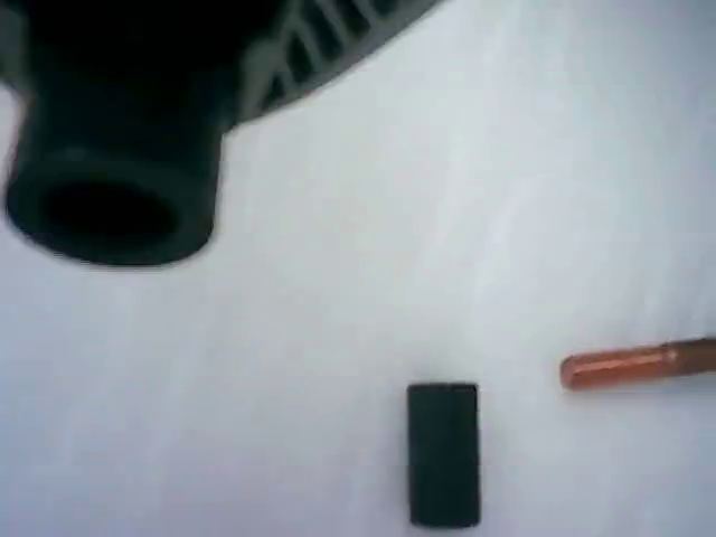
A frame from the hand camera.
What depth would a depth sensor at the camera report for the point at 584,375?
Answer: The camera is 25.8 centimetres from the point at 584,375.
How far is the point at 552,392 from me, looking through this camera?
Answer: About 26.8 centimetres.
Need depth of the point at 623,412 from the camera.
Answer: The point at 623,412 sits about 26.2 centimetres away.
Roughly how far is the point at 623,391 from the point at 552,392 in the actual scene?
Answer: I'd say 3.5 centimetres.
I need to know if the point at 623,391 is closer than 10 centimetres to the camera.
Answer: no
distance the point at 584,375 and the point at 623,412
Answer: My estimate is 2.9 centimetres.
